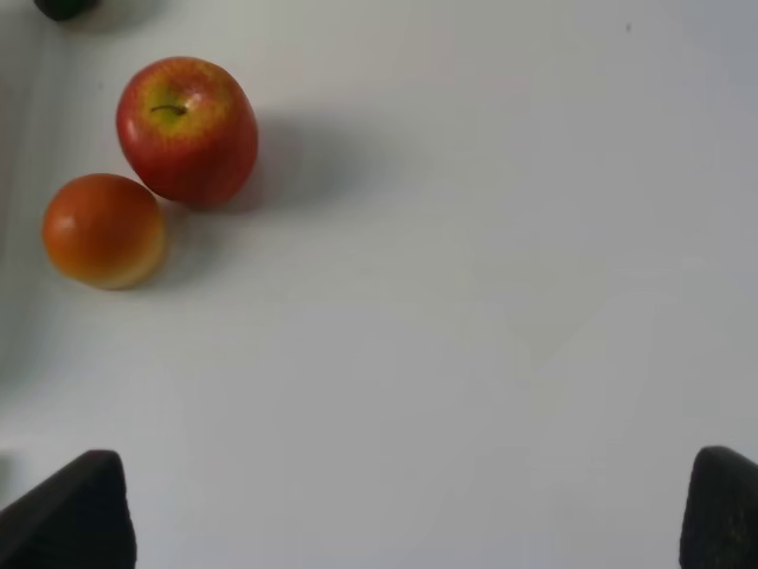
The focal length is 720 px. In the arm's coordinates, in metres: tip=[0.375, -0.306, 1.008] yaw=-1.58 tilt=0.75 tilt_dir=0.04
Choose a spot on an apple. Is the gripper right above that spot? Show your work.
Apple: at (186, 128)
Spot straight below the gripper: (393, 527)
Gap right in the picture ≈ -0.112 m
Gap up in the picture ≈ 0.207 m
Picture right, in the arm's axes = (cos(yaw), sin(yaw)) = (cos(-1.58), sin(-1.58)) = (-0.009, -1.000)
Picture up, in the arm's axes = (-sin(yaw), cos(yaw)) = (1.000, -0.009)
Move = gap right * picture right + gap up * picture up = -0.112 * (-0.009, -1.000) + 0.207 * (1.000, -0.009) = (0.208, 0.110) m
Goal = tip + move = (0.375, -0.306) + (0.208, 0.110) = (0.583, -0.196) m
Length of the move = sqrt(0.208^2 + 0.110^2) = 0.235 m
Lined up (within 0.02 m)? 0.235 >= 0.02, so no
